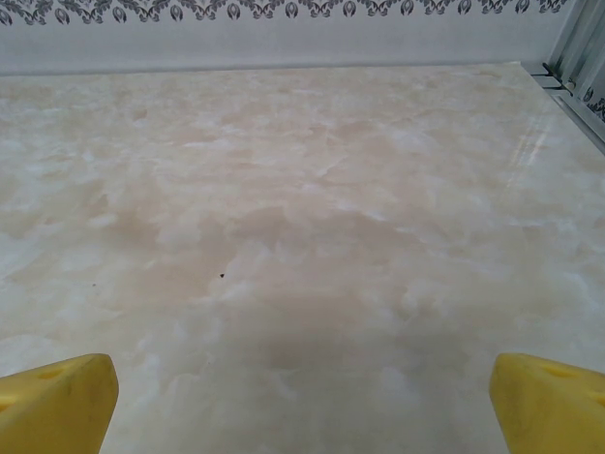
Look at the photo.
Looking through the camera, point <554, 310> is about 20 cm away.
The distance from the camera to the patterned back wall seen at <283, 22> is 40 cm.
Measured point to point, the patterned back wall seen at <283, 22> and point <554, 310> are 36 cm apart.
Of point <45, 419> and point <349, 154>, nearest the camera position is point <45, 419>.
